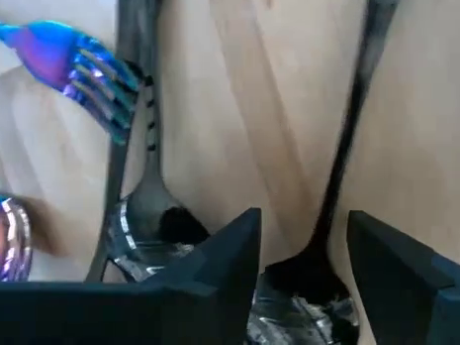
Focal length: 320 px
**If the camera image were flipped horizontally, on which side of the dark utensil near (347,137) would the iridescent fork near (75,67) appear, right or left?**
right

**From the camera's view, is it untrue that the iridescent fork near (75,67) is not to the left of the handle near (362,78)?**
yes

